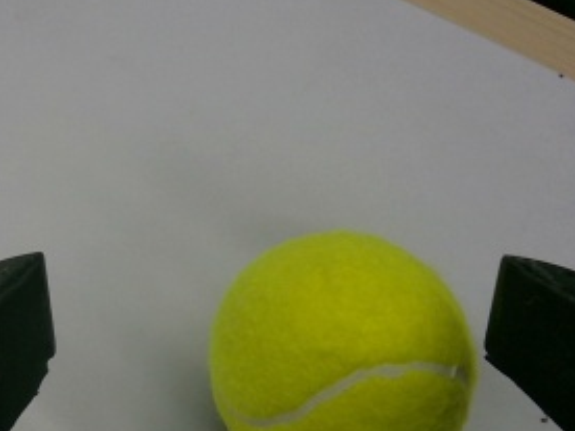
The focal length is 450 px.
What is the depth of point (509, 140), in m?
0.20
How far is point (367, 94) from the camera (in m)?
0.21
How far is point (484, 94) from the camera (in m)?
0.22
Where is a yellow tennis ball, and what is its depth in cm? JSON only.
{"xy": [346, 361], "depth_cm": 9.1}
